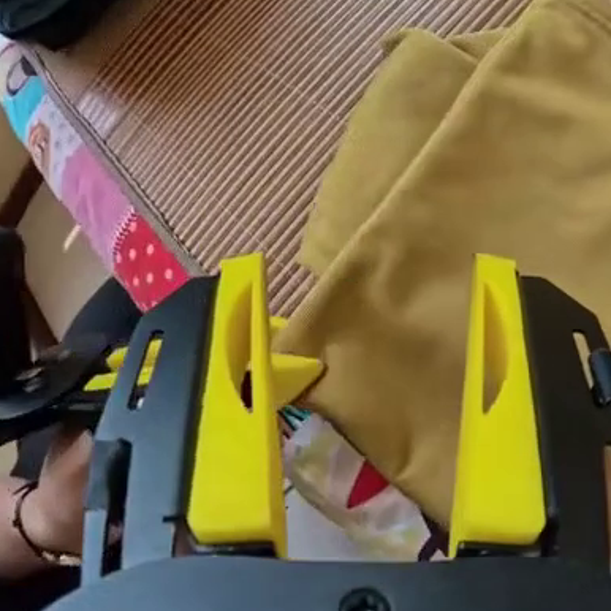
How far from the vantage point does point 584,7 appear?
210 mm

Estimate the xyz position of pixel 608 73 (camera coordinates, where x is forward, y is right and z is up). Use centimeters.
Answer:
(21.0, 18.7, 14.3)

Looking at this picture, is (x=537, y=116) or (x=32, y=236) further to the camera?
(x=32, y=236)

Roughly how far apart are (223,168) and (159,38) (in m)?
0.175

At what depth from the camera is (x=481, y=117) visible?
0.236 m

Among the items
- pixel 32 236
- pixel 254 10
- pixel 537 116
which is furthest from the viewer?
pixel 32 236

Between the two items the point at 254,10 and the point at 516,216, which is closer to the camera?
the point at 516,216

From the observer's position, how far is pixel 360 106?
10.81 inches

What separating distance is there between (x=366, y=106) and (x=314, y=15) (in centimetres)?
11.1

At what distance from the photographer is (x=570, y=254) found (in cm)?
21.8

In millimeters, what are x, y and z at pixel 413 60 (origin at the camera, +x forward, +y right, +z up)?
(254, 68, 158)

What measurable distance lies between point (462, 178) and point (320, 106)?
0.120 m

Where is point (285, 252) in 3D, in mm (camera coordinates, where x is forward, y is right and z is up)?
(292, -13, 35)

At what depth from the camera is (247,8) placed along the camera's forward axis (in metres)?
0.331

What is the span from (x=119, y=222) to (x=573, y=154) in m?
0.336

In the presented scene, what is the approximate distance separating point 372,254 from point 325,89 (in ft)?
0.450

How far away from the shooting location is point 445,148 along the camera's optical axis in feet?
0.793

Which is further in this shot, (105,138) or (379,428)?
(105,138)

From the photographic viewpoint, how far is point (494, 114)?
0.234 metres

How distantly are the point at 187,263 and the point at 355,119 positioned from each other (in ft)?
0.508

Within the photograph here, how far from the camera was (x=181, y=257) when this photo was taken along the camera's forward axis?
317 mm

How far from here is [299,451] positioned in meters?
0.269

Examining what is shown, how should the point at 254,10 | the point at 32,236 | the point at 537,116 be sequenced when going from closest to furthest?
the point at 537,116 → the point at 254,10 → the point at 32,236
